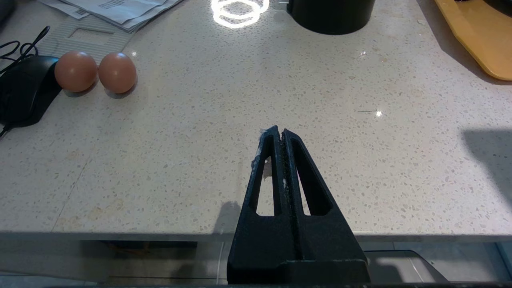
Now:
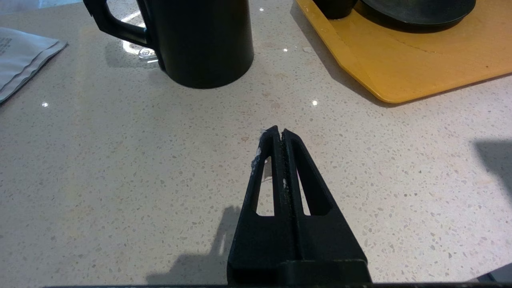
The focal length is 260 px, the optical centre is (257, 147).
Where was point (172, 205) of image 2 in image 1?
[284, 109]
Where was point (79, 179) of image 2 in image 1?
[214, 75]
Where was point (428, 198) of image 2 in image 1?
out of view
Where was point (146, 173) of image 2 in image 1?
[265, 82]
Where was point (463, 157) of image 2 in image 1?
out of view
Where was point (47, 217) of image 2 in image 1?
[188, 93]
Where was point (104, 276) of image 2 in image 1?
[226, 141]
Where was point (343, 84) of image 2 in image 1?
[451, 56]
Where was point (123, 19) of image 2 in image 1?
out of view
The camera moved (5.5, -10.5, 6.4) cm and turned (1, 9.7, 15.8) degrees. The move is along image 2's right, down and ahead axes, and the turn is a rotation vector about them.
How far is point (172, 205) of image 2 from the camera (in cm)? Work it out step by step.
In image 1: (284, 109)
Lens distortion: small
Without the rotation = (284, 109) rotated by (-1, -9.7, -15.8) degrees = (230, 114)
Shift in y = 114 - 205 = -91 px
Pixels from centre = 114 - 147 = -33 px
Depth = (focal length × move down - pixels from centre × move ahead) / shift = (260 × (-10.5) - (-33) × 6.4) / (-91) = (-2730 - (-211.2)) / (-91) = -2518.8 / (-91) = 27.7 cm
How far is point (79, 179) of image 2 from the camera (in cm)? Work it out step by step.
In image 1: (214, 75)
Lens distortion: small
Without the rotation = (214, 75) rotated by (-1, -9.7, -15.8) degrees = (149, 98)
Shift in y = 98 - 179 = -81 px
Pixels from centre = 98 - 147 = -49 px
Depth = (focal length × move down - pixels from centre × move ahead) / shift = (260 × (-10.5) - (-49) × 6.4) / (-81) = (-2730 - (-313.6)) / (-81) = -2416.4 / (-81) = 29.8 cm
